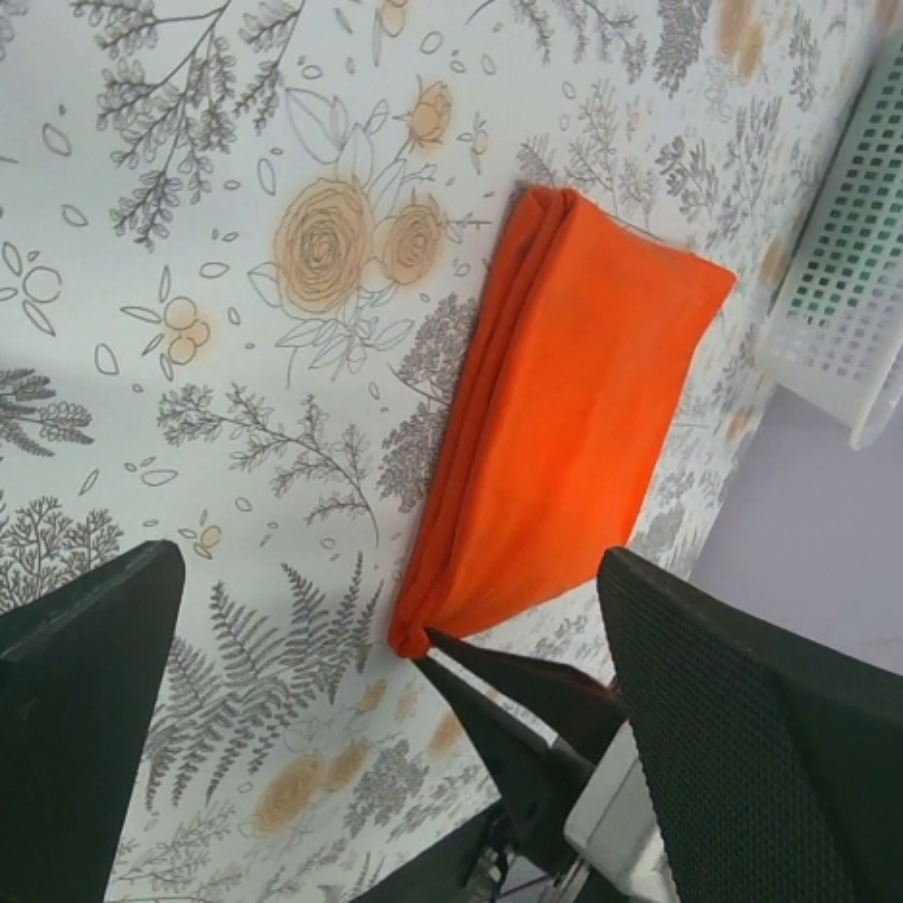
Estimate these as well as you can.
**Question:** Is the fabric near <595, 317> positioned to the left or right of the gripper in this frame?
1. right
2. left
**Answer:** 1

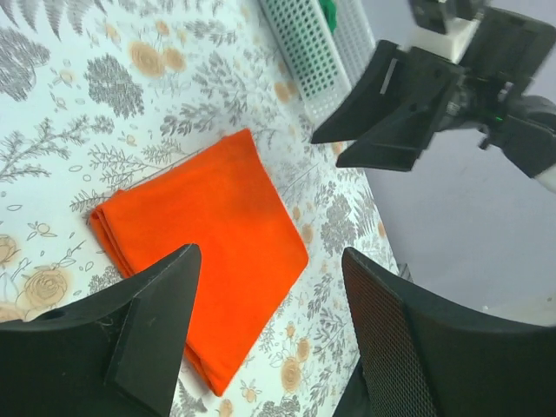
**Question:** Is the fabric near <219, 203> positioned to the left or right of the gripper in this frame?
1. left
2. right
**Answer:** 1

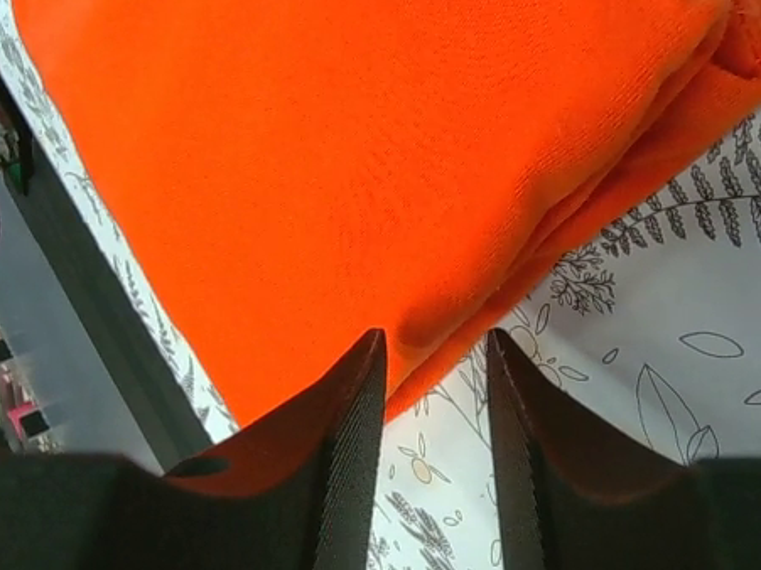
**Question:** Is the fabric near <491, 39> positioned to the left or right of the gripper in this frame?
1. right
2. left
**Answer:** 1

